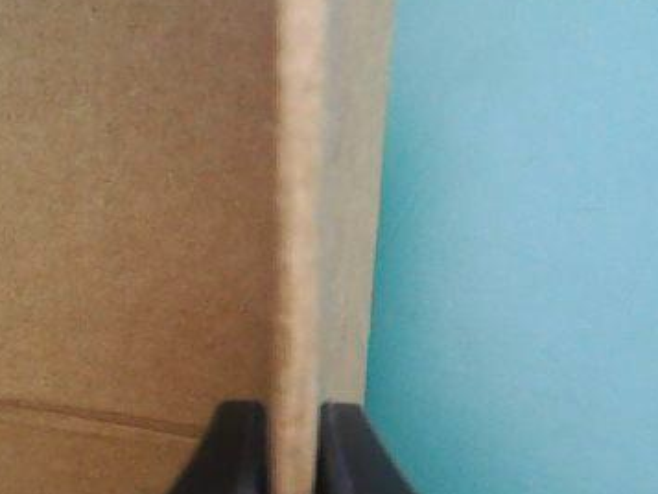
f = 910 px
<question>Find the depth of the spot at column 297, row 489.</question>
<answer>10.3 centimeters</answer>
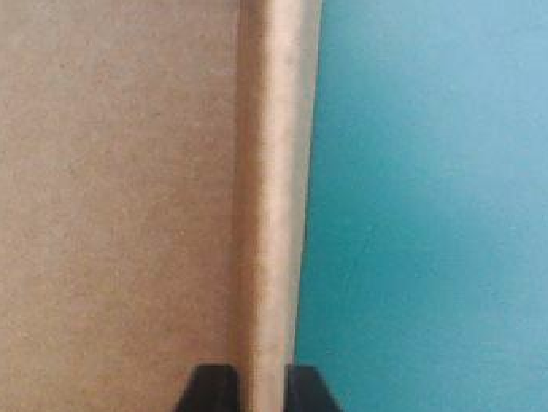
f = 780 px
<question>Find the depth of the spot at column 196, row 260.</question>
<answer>17.9 centimeters</answer>
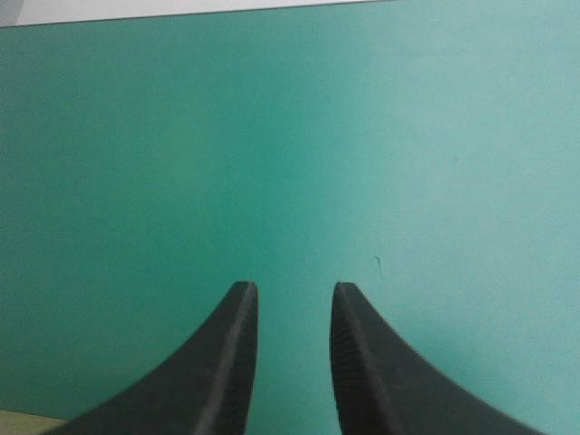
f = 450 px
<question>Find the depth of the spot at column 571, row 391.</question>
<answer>24.3 centimeters</answer>
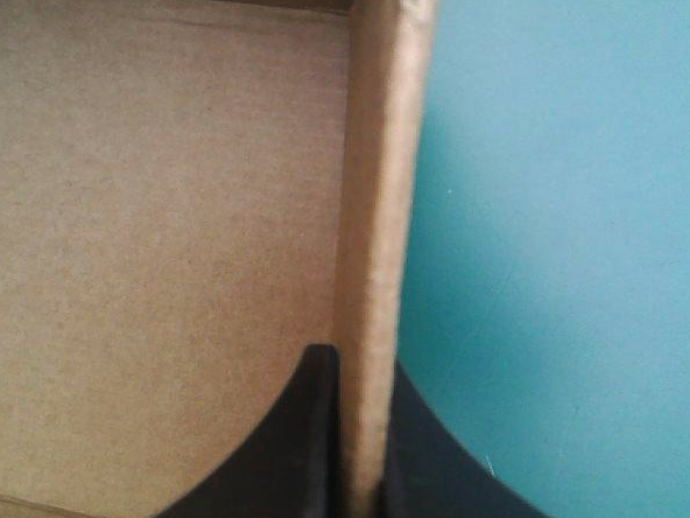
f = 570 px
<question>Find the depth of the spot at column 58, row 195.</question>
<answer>16.9 centimeters</answer>
